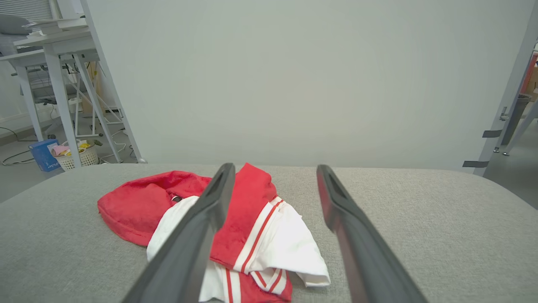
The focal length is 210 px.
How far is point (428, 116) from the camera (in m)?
0.537
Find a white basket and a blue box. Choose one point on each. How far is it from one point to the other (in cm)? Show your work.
White basket: pixel (88, 155), depth ≈ 131.7 cm
Blue box: pixel (40, 148), depth ≈ 132.6 cm
Gap across the image ≈ 37.2 cm
Depth gap = 132.6 - 131.7 = 0.9 cm
Total distance = sqrt(gap across the image^2 + depth gap^2) = sqrt(37.2^2 + 0.9^2) = 37.2 cm
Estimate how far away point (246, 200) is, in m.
0.260
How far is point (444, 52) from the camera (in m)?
0.467
